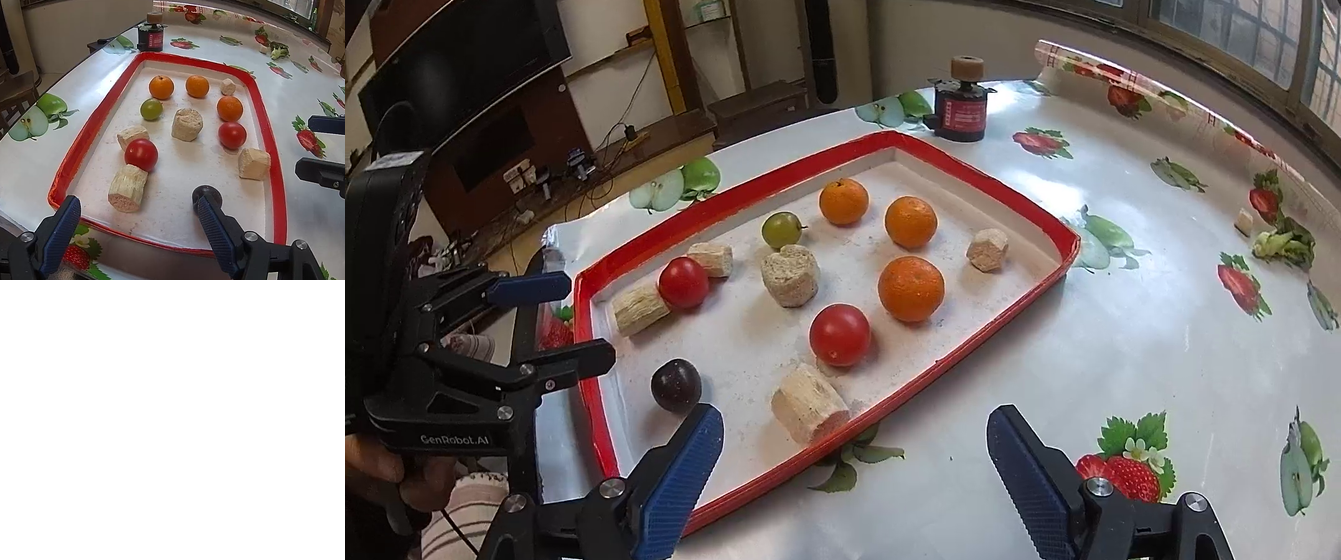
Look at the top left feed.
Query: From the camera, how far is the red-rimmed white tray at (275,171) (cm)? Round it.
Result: The red-rimmed white tray at (275,171) sits about 18 cm away.
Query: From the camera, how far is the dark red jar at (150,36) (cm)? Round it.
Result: The dark red jar at (150,36) sits about 37 cm away.
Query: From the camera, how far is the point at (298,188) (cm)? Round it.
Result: The point at (298,188) sits about 20 cm away.
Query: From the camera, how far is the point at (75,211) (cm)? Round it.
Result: The point at (75,211) sits about 9 cm away.
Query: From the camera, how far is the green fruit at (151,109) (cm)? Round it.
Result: The green fruit at (151,109) sits about 23 cm away.
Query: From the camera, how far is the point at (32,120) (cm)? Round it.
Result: The point at (32,120) sits about 20 cm away.
